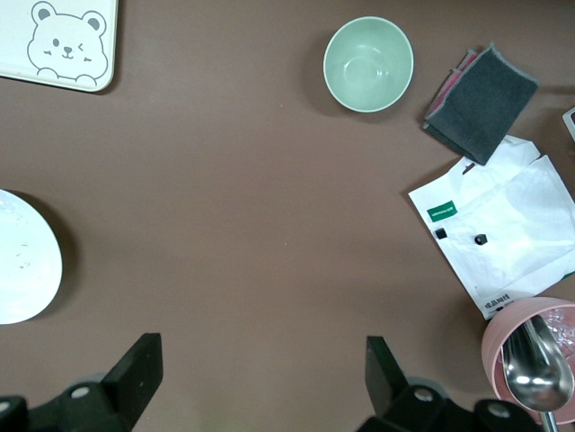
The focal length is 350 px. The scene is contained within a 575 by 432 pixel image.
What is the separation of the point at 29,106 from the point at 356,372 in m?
0.686

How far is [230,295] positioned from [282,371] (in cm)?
16.9

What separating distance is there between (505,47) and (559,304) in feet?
1.262

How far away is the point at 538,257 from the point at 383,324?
278mm

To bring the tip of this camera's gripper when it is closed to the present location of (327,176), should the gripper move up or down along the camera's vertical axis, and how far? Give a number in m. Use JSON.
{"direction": "up", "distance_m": 0.123}

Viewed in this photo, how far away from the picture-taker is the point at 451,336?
60.4 cm

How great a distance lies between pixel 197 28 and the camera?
19.78 inches

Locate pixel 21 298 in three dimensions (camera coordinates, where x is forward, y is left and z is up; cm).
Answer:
(57.2, 44.6, -13.4)

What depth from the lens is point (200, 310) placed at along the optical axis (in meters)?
0.593

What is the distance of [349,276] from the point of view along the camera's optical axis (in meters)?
0.581

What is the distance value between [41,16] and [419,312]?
74.0 cm

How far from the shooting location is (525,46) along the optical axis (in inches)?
19.99

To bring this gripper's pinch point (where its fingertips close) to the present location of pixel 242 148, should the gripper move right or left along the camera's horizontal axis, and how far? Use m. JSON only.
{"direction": "left", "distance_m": 0.063}

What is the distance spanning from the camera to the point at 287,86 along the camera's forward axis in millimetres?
519

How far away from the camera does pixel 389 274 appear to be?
58.0cm

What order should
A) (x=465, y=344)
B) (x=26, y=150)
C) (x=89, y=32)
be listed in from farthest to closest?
(x=465, y=344), (x=26, y=150), (x=89, y=32)

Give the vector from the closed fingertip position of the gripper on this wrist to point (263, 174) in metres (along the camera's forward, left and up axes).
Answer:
(0.382, 0.030, 0.127)

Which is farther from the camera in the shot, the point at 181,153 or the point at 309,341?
the point at 309,341

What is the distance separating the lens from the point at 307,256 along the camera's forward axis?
0.573 meters

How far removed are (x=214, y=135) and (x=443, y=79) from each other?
35.6 cm

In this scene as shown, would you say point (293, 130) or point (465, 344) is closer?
point (293, 130)

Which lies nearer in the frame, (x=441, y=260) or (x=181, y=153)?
(x=181, y=153)

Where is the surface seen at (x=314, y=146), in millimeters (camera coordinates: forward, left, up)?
(537, -37, 110)

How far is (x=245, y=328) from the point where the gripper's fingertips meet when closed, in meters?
0.460

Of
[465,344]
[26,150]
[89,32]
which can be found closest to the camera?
[89,32]

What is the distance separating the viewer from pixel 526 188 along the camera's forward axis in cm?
54.7

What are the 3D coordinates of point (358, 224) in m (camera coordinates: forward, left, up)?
(0.562, -0.112, -0.012)
